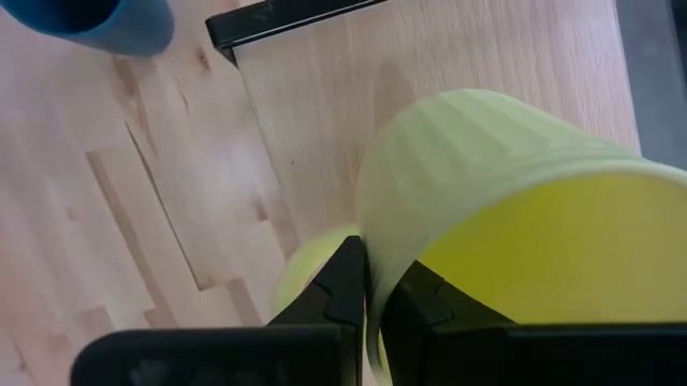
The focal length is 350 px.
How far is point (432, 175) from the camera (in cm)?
9.6
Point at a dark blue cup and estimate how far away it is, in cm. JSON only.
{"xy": [125, 27], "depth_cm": 22.1}
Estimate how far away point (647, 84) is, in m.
1.214
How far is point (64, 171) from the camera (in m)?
0.309
